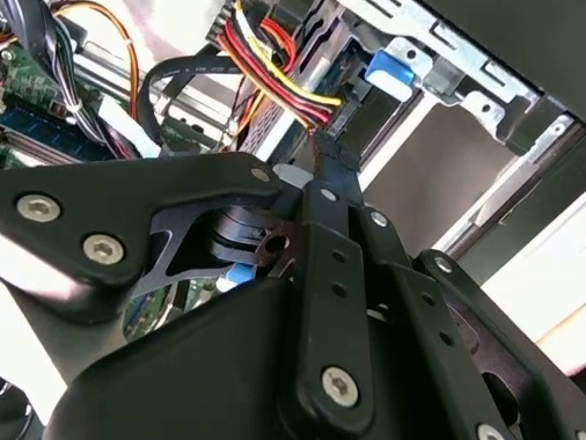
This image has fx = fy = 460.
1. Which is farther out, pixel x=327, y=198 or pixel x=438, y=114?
pixel x=438, y=114
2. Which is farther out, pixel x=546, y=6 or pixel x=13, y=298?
pixel x=546, y=6
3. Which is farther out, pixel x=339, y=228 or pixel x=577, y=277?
pixel x=577, y=277
